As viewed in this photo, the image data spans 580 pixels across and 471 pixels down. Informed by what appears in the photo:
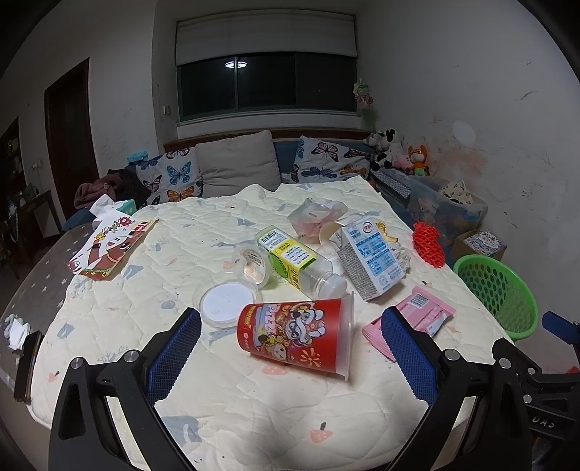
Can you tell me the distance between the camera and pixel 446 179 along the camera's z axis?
3.698 ft

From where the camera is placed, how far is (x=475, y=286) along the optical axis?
0.45 metres

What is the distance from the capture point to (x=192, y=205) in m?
0.62

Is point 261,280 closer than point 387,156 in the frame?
Yes

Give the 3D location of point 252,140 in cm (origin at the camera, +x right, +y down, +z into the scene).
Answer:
(-27.5, -79.1, 151.4)

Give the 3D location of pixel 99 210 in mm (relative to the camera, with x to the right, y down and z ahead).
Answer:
(-580, -109, 491)

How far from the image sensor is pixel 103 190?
4.013ft

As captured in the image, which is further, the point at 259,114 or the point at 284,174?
the point at 259,114

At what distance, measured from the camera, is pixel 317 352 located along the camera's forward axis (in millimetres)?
179

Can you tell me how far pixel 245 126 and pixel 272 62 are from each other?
85.3 centimetres

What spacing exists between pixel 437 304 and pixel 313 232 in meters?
0.24

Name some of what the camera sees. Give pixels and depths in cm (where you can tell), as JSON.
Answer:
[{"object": "green-labelled bottle", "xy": [297, 261], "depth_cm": 30.2}, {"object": "milk carton", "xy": [372, 255], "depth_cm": 29.2}, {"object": "printed box", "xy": [109, 250], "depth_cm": 41.4}, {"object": "red cartoon cup", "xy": [295, 335], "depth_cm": 18.9}, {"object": "pink wrapper", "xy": [417, 322], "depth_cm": 22.5}, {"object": "clear lid", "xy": [225, 304]}]

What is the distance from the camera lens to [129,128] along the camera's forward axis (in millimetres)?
1417

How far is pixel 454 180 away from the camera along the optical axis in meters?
1.06

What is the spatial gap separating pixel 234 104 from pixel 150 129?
102.3 centimetres

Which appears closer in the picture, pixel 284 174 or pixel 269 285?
pixel 269 285

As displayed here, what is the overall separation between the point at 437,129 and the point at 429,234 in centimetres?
126.6

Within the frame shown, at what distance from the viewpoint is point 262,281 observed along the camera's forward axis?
322 millimetres
